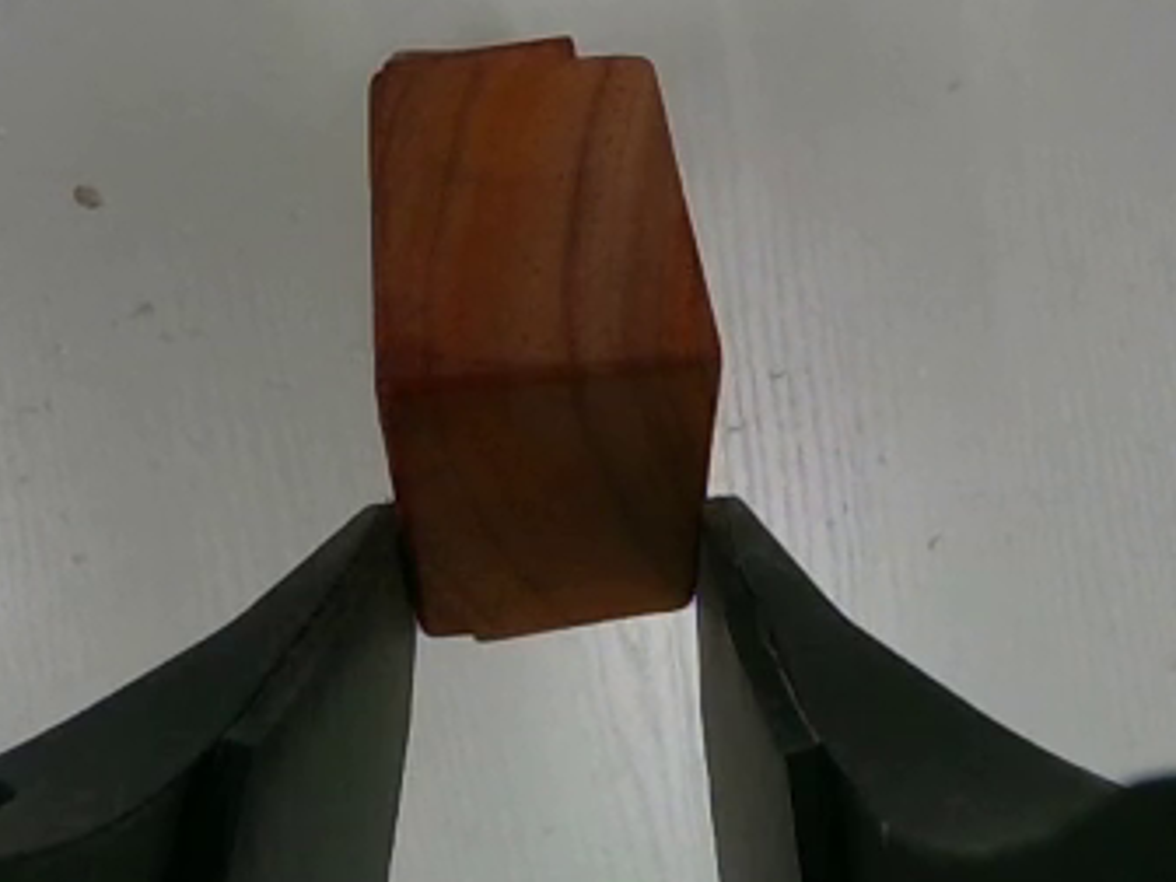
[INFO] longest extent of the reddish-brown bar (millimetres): 61
